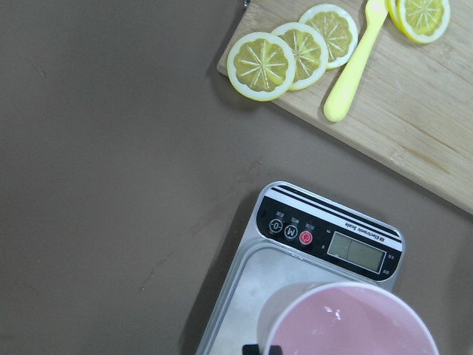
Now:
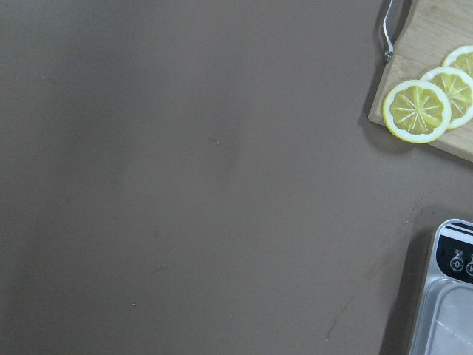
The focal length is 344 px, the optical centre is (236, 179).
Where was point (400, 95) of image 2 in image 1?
[247, 46]
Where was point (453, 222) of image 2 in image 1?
[279, 185]
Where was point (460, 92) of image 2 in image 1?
[309, 52]
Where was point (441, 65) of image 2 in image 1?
[297, 21]
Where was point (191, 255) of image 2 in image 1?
[2, 193]
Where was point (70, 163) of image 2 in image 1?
out of view
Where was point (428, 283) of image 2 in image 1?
[242, 242]
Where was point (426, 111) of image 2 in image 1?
[270, 67]
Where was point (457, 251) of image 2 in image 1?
[278, 213]
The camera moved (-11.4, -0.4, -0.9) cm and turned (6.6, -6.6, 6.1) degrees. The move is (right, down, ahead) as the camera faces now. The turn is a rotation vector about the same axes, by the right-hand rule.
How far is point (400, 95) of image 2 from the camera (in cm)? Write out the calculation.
In image 1: (247, 46)
Lens distortion: small
Corrected for the turn = (247, 46) rotated by (-6.6, 6.6, -6.1) degrees = (274, 86)
Parallax in x = 274 - 400 = -126 px
Pixels from centre = 274 - 236 = 38 px
Depth = (focal length × move right - pixels from centre × move ahead) / parallax = (344 × (-11.4) - 38 × (-0.9)) / (-126) = (-3921.6 - (-34.2)) / (-126) = -3887.4 / (-126) = 30.9 cm
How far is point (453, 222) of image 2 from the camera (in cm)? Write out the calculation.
In image 1: (279, 185)
Lens distortion: small
Corrected for the turn = (279, 185) rotated by (-6.6, 6.6, -6.1) degrees = (323, 219)
Parallax in x = 323 - 453 = -130 px
Pixels from centre = 323 - 236 = 87 px
Depth = (focal length × move right - pixels from centre × move ahead) / parallax = (344 × (-11.4) - 87 × (-0.9)) / (-130) = (-3921.6 - (-78.3)) / (-130) = -3843.3 / (-130) = 29.6 cm
